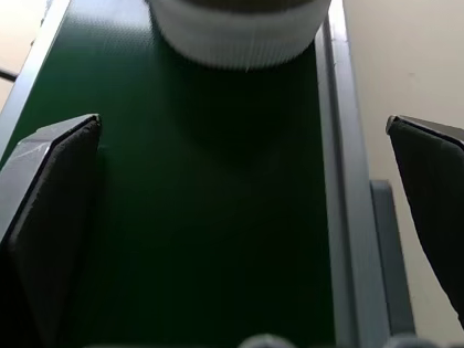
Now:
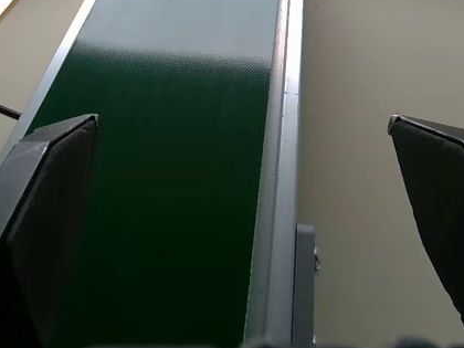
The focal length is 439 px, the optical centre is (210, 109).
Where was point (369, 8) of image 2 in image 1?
out of view
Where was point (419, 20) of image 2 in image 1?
out of view
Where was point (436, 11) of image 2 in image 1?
out of view
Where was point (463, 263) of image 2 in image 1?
on the gripper
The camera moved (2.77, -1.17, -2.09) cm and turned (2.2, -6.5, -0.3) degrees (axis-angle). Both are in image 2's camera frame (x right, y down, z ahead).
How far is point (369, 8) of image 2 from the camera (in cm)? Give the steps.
Match in image 1: out of view, so can't triangulate
Depth ≈ 26.7 cm
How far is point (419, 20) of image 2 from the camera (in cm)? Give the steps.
Match in image 1: out of view, so can't triangulate
Depth ≈ 25.6 cm
